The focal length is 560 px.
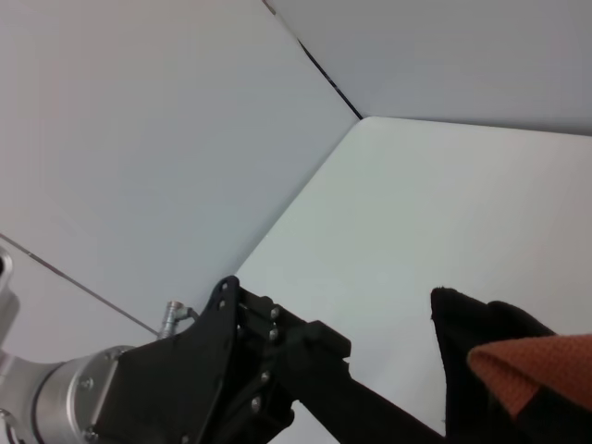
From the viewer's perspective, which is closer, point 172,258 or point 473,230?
point 473,230

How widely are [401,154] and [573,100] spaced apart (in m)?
0.213

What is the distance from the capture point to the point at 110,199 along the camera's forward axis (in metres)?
0.641

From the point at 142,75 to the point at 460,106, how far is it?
348mm

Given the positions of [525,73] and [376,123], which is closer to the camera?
[525,73]

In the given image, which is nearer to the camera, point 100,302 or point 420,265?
point 420,265

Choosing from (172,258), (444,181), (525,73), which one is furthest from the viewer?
(172,258)

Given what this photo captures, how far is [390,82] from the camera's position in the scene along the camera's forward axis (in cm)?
64.5

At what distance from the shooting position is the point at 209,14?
648 millimetres

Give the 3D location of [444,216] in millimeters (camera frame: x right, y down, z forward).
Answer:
(137, -6, 543)

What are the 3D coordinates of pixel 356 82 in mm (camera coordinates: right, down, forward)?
(67, -175, 700)

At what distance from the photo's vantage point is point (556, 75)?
18.14 inches

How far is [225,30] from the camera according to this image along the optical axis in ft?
2.173

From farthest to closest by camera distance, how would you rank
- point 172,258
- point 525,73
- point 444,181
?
point 172,258, point 444,181, point 525,73

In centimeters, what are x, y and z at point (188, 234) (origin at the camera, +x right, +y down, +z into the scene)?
(-14.3, 1.4, 70.2)

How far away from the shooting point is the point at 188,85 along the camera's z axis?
0.656 m

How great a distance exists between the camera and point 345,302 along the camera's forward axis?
56.0 cm

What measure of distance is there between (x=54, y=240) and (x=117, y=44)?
0.730 feet

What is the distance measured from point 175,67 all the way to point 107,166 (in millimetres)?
136

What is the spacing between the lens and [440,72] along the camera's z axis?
0.564 m

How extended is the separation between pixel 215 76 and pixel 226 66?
0.018m

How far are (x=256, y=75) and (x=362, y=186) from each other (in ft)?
0.630

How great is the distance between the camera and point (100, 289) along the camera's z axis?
2.166 ft
